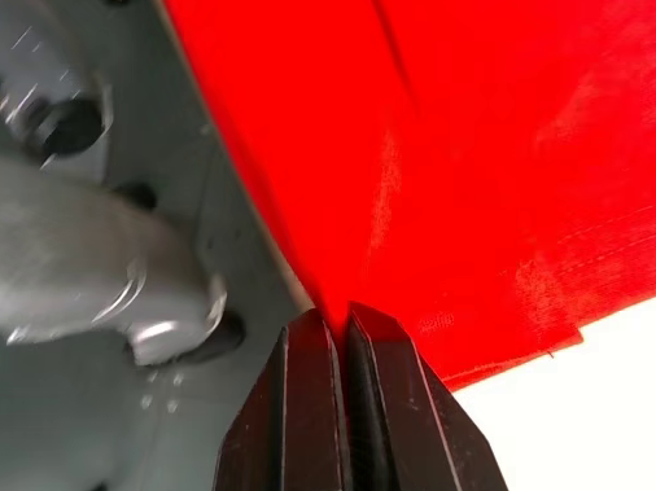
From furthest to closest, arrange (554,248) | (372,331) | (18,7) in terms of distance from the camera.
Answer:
1. (18,7)
2. (554,248)
3. (372,331)

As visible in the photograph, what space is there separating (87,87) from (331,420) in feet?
1.789

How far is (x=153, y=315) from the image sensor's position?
0.373 m

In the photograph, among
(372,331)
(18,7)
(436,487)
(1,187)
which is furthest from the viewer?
(18,7)

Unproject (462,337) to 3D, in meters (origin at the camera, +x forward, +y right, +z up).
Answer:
(0.120, 0.031, -0.022)

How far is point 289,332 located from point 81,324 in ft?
0.883

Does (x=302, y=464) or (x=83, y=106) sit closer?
(x=302, y=464)

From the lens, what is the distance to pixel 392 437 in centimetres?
6.2

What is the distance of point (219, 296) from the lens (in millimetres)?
469

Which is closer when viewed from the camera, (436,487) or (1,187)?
(436,487)

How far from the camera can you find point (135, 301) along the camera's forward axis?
1.083 ft

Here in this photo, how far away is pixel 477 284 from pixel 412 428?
0.063 metres

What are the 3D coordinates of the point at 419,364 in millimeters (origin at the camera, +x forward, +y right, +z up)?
(73, 13, -17)

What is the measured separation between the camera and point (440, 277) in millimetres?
118

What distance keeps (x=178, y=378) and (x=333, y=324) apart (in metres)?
0.814

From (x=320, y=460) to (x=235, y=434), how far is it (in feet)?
0.041

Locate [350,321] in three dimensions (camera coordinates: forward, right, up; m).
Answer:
(0.085, 0.004, -0.013)

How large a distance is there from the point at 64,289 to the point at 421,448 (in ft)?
0.846

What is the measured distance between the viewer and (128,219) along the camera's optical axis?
33.4cm

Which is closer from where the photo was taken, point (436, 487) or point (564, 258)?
point (436, 487)

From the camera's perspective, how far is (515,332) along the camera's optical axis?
12.1cm

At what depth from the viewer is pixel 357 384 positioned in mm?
75

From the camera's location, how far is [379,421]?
65mm
